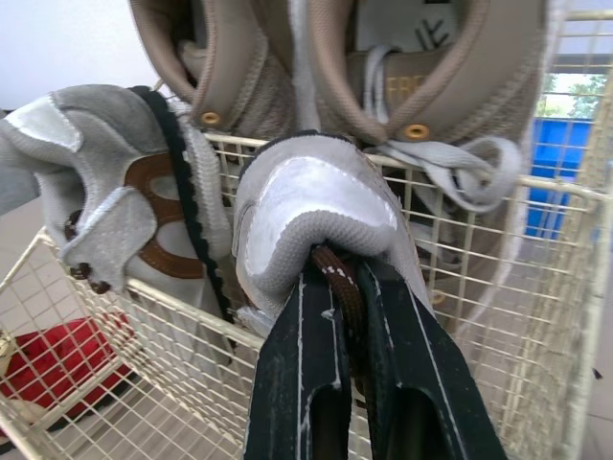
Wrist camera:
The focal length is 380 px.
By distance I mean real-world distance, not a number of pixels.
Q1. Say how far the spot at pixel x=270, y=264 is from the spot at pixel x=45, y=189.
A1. 13.6 cm

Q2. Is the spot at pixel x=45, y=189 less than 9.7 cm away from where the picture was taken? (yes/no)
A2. No

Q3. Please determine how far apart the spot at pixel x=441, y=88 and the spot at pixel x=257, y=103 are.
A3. 8.3 cm

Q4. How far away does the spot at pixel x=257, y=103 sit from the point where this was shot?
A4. 16.4 cm

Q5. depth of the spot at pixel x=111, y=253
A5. 15.0 cm

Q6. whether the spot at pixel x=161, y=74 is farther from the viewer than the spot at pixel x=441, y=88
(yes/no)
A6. Yes

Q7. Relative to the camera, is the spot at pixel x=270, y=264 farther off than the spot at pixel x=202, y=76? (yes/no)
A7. No

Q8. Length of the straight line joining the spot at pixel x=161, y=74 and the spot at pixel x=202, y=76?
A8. 2.8 cm

